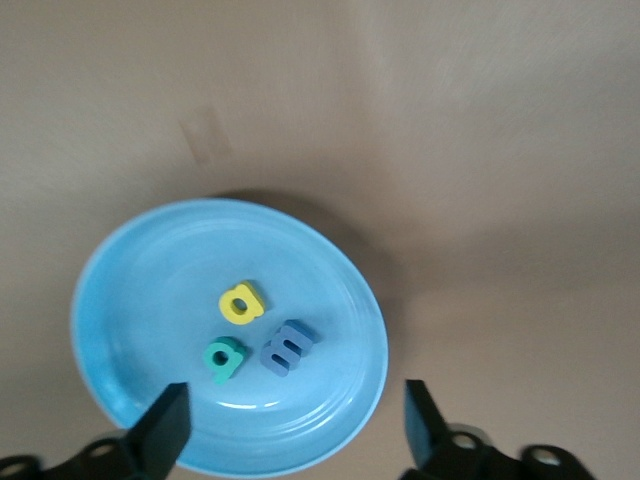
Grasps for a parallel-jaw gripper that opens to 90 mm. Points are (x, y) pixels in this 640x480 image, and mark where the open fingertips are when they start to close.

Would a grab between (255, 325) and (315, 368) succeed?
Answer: Yes

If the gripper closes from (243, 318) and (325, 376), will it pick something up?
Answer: Yes

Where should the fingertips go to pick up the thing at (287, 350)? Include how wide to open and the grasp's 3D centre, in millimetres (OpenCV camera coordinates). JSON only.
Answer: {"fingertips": [[256, 328], [312, 367]], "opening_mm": 46, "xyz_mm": [-25, 68, 253]}

